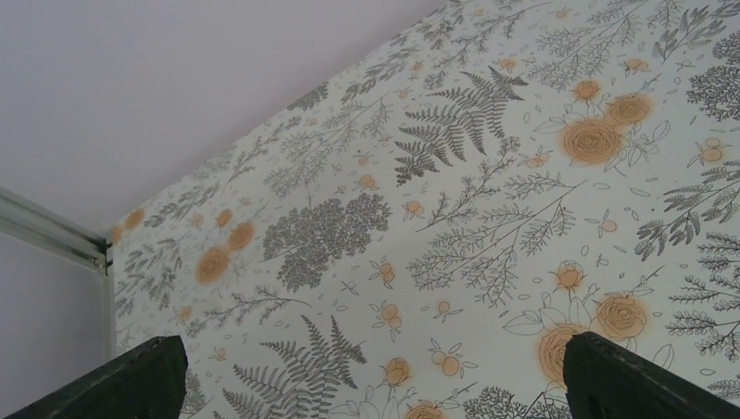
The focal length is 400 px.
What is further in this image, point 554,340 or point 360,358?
point 360,358

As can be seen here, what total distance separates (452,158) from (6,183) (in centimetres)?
47.0

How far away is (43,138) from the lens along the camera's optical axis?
0.41m

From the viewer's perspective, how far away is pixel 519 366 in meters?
0.26

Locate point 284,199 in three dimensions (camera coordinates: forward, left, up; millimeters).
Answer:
(411, 88, 10)

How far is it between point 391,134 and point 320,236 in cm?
12.5

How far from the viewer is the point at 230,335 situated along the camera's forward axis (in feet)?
1.16

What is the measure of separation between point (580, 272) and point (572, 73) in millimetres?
191

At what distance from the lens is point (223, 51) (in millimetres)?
424

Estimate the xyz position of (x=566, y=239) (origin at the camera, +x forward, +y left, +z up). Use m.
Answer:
(0.293, -0.143, -0.022)

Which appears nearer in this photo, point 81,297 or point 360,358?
point 360,358

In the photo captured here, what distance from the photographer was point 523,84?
377 mm

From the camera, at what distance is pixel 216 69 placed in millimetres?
433

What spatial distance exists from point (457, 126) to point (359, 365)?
0.23m

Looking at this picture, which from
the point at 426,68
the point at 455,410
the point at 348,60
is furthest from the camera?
the point at 348,60

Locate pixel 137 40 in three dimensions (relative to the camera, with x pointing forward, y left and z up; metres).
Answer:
(0.381, 0.224, 0.163)

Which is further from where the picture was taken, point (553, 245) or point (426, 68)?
point (426, 68)

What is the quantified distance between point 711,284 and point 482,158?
18.0cm

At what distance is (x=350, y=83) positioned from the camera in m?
0.47

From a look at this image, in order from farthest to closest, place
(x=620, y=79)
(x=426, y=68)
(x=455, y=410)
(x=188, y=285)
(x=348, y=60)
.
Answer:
(x=348, y=60)
(x=426, y=68)
(x=188, y=285)
(x=620, y=79)
(x=455, y=410)

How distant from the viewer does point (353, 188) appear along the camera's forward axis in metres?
0.39

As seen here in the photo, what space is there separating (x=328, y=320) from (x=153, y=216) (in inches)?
11.06

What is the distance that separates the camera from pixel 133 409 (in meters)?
0.08
